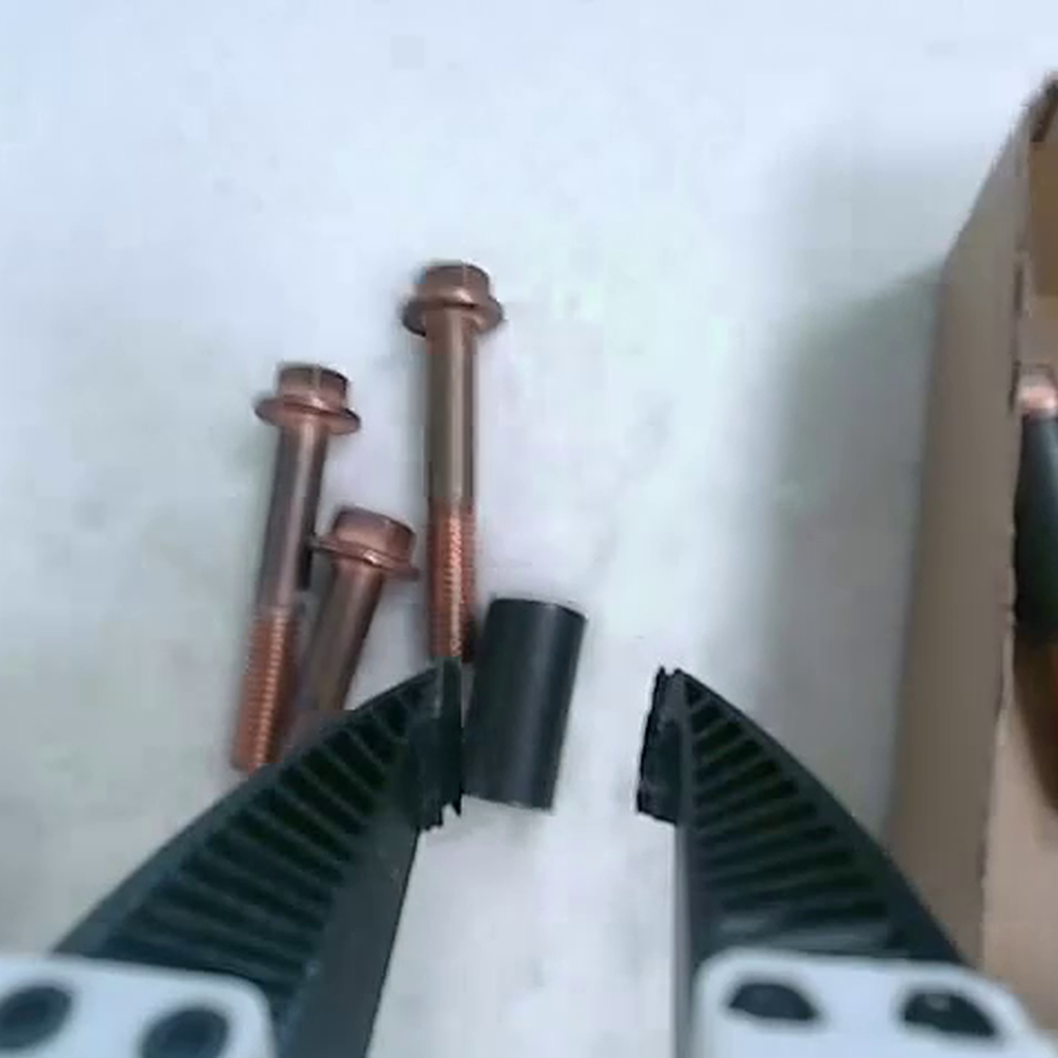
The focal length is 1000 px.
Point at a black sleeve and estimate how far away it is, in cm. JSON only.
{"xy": [524, 699], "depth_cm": 17.2}
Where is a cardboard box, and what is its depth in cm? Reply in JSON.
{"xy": [941, 577], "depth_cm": 16.5}
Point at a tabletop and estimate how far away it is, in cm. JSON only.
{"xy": [56, 222], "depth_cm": 21.8}
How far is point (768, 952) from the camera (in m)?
0.083
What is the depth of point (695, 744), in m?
0.114
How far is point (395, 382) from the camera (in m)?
0.200
